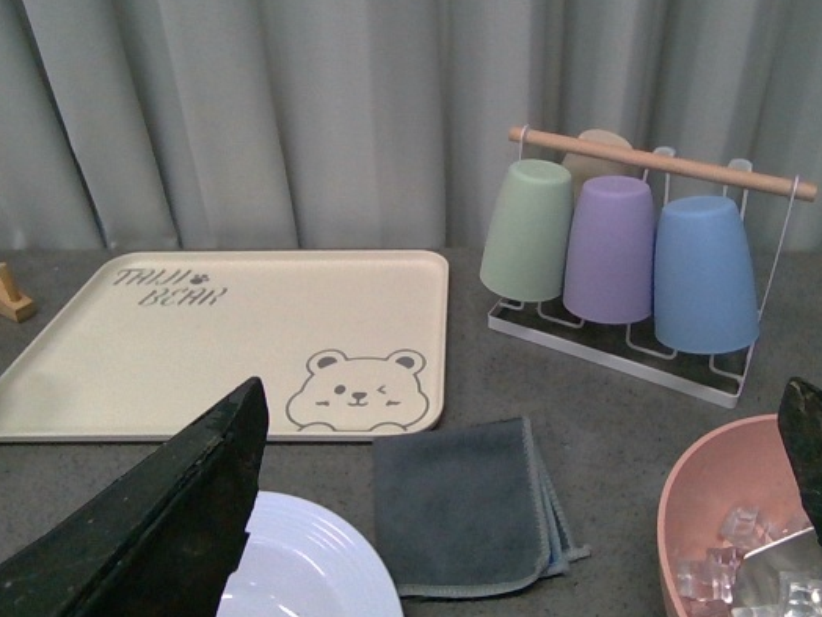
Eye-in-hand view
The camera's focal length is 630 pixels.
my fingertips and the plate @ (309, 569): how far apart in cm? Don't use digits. Thirty-three centimetres.
